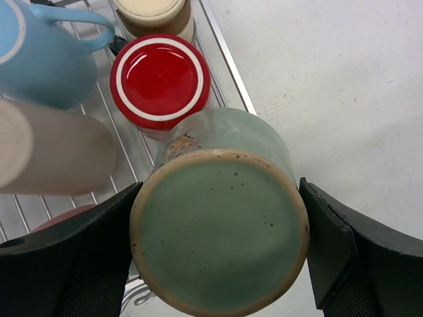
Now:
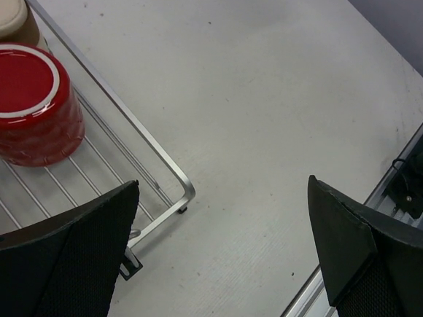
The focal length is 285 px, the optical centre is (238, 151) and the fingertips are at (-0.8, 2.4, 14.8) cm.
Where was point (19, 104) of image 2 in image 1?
[163, 108]
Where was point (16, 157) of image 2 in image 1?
[150, 136]
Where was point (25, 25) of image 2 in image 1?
[181, 10]
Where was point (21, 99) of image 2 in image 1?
[166, 102]
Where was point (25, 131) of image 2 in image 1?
[164, 131]
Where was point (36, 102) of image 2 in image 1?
[178, 108]
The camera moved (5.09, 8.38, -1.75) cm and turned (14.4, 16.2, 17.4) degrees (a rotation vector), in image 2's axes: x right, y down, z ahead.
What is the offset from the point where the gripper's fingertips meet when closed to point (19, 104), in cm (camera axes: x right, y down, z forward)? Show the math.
Match in image 1: (163, 108)
Lens distortion: small
Without the rotation = (163, 108) rotated by (-14.4, -16.2, -17.4) degrees = (68, 220)
Disparity in y = 220 - 104 = 116 px
Pixels from centre = 220 - 151 = 69 px
Depth = (focal length * move down - pixels from centre * move ahead) / disparity = (285 * 8.38 - 69 * (-1.75)) / 116 = (2388.3 - (-120.75)) / 116 = 2509.05 / 116 = 21.6 cm
Right of the camera: about -16.8 cm
Down from the camera: about -3.6 cm
Offset = (right, down, depth) - fingertips = (-16.8, -3.6, 21.6) - (-0.8, 2.4, 14.8) = (-16.0, -6.0, 6.8) cm
Would the fingertips close on that exact spot? no
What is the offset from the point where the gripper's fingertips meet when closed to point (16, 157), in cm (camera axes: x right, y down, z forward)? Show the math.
Match in image 1: (150, 136)
Lens distortion: small
Without the rotation = (150, 136) rotated by (-14.4, -16.2, -17.4) degrees = (58, 257)
Disparity in y = 257 - 157 = 100 px
Pixels from centre = 257 - 151 = 106 px
Depth = (focal length * move down - pixels from centre * move ahead) / disparity = (285 * 8.38 - 106 * (-1.75)) / 100 = (2388.3 - (-185.5)) / 100 = 2573.8 / 100 = 25.7 cm
Right of the camera: about -20.3 cm
Down from the camera: about 0.5 cm
Offset = (right, down, depth) - fingertips = (-20.3, 0.5, 25.7) - (-0.8, 2.4, 14.8) = (-19.5, -1.9, 10.9) cm
Would the fingertips close on that exact spot? no
